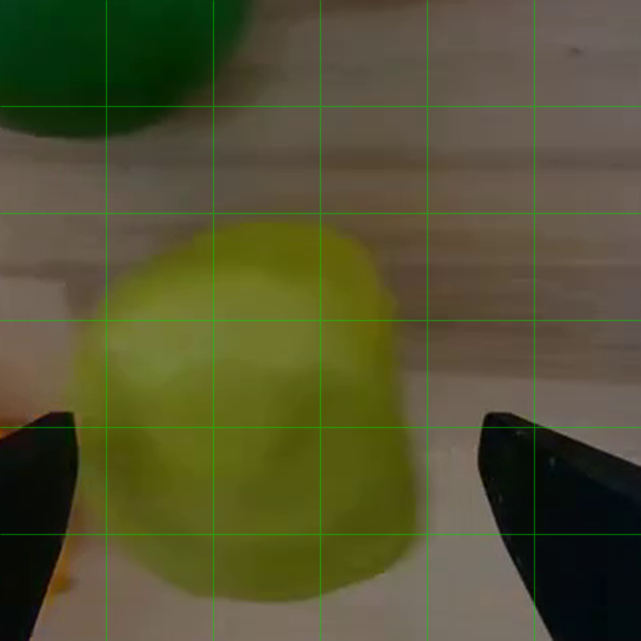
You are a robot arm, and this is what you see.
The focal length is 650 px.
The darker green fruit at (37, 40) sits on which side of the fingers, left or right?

left

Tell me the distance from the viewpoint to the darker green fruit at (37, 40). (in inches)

3.9

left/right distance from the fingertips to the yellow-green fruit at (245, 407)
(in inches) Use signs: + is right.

-0.3

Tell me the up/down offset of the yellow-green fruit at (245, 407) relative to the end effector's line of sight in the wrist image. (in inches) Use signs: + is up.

0.3

